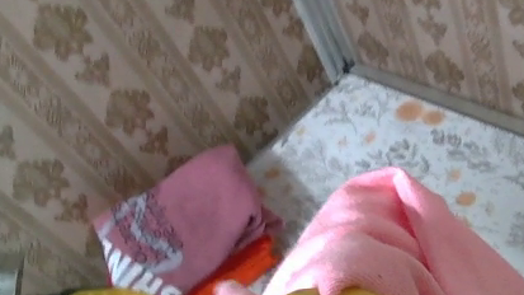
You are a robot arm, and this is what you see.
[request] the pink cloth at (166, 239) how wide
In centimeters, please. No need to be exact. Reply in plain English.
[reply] The span of the pink cloth at (166, 239) from edge to edge is 20 cm.
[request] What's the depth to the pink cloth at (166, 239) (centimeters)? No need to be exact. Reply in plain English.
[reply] The camera is separated from the pink cloth at (166, 239) by 59 cm.
